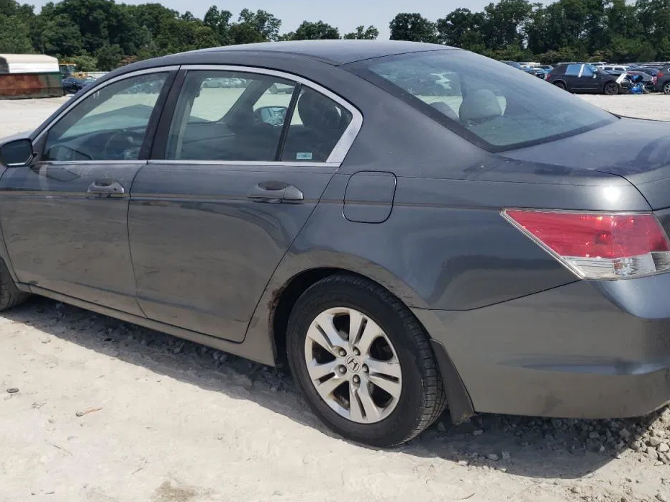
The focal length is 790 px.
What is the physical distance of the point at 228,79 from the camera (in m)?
3.89

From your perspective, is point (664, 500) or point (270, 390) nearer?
point (664, 500)

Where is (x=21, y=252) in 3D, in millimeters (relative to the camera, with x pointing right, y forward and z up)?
(-1915, 4819, -6)

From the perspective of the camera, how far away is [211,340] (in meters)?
3.87

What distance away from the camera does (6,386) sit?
4.18 metres

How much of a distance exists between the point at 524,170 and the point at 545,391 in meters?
0.80

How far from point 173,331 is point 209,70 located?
4.40ft

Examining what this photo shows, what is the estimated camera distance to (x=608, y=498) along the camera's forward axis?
114 inches

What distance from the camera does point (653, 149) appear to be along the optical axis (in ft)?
9.86

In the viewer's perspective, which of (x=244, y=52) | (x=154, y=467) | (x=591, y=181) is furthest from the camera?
(x=244, y=52)

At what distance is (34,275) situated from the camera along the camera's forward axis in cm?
479

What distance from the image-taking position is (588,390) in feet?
9.03

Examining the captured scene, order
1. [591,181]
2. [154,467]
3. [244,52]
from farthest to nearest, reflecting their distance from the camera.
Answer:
[244,52] > [154,467] > [591,181]

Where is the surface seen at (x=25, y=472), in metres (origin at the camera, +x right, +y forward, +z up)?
(-1.29, 3.29, -0.92)

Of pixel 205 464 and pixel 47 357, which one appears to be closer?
pixel 205 464

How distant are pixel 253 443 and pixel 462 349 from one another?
110 cm

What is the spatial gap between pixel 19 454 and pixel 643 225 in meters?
2.73

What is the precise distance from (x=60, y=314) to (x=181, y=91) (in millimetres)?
2094

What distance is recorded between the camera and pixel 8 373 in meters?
4.35

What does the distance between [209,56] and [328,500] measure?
90.7 inches

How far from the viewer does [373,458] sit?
129 inches

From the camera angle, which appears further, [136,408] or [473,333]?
[136,408]

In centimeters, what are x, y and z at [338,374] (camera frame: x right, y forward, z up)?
(2, 332, -52)
